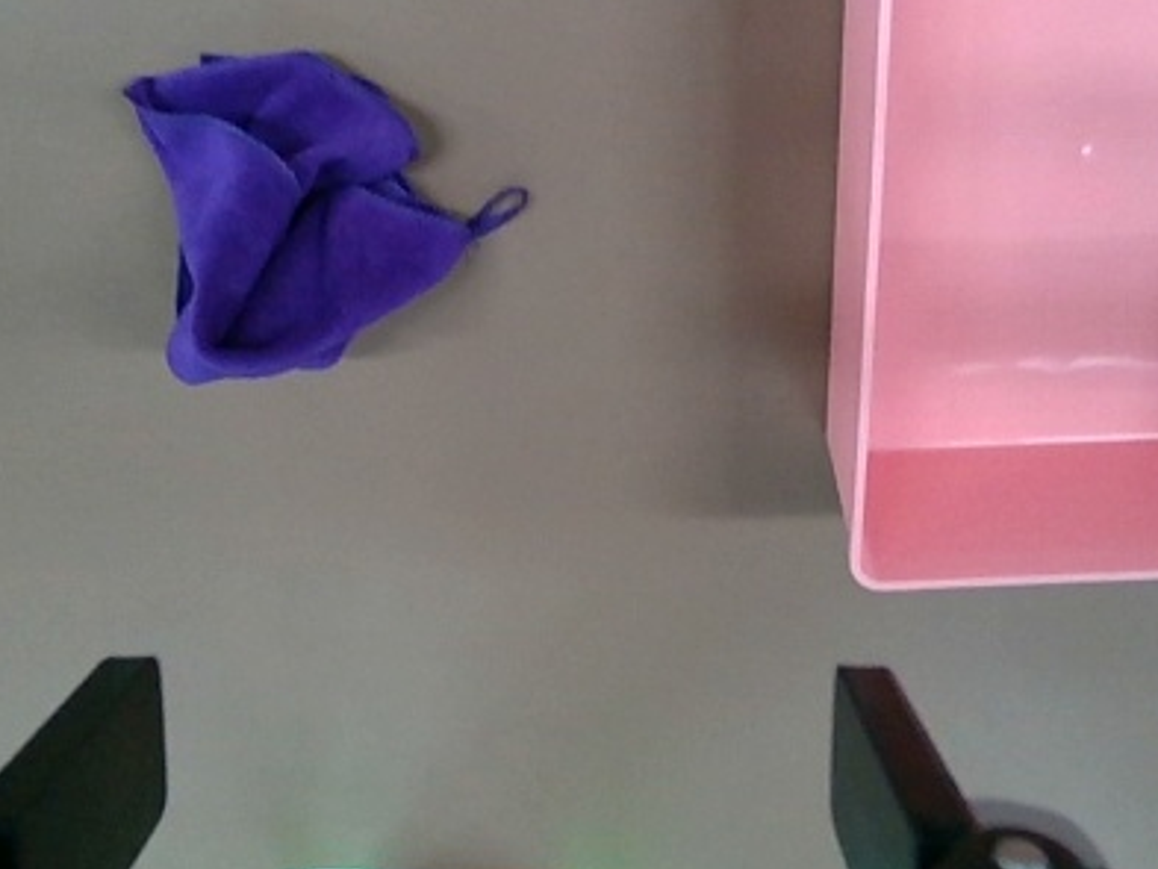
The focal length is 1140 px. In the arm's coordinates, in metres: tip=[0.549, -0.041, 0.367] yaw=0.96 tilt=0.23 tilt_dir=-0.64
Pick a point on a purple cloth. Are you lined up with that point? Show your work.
Purple cloth: pixel (304, 231)
Going straight down, the gripper lands at: (555, 126)
Error right in the picture ≈ -0.107 m
Error up in the picture ≈ -0.035 m
Picture right, in the arm's axes = (cos(yaw), sin(yaw)) = (cos(0.96), sin(0.96)) = (0.574, 0.819)
Picture up, in the arm's axes = (-sin(yaw), cos(yaw)) = (-0.819, 0.574)
Move = error right × picture right + error up × picture up = -0.107 × (0.574, 0.819) + (-0.035) × (-0.819, 0.574) = (-0.033, -0.108) m
Target = tip + move = (0.549, -0.041) + (-0.033, -0.108) = (0.516, -0.149) m
Length of the move = √((-0.033)² + (-0.108)²) = 0.113 m
Lined up (within 0.02 m)? 0.113 ≥ 0.02, so no
